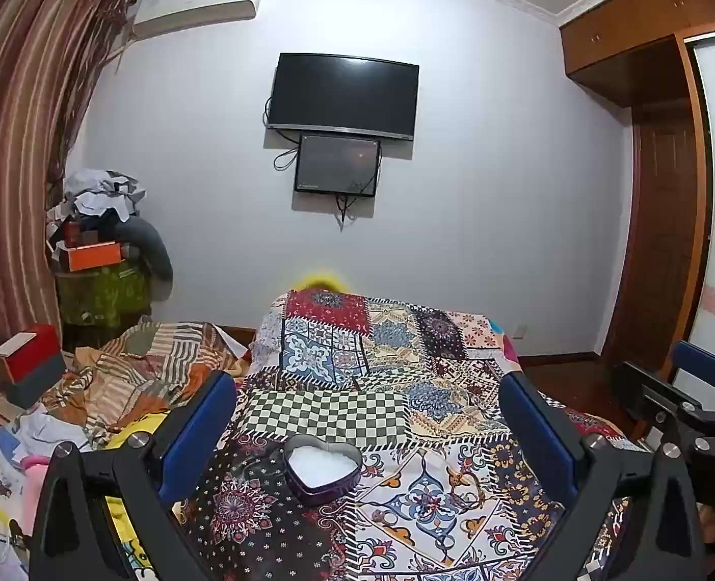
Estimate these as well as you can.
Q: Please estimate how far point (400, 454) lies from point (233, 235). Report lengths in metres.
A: 1.454 metres
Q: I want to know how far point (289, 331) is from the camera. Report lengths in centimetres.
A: 76.1 centimetres
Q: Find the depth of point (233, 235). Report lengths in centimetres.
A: 154.6 centimetres
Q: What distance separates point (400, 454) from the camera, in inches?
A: 15.3 inches
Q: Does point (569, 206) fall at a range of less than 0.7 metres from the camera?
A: no
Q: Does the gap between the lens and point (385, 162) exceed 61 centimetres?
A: yes
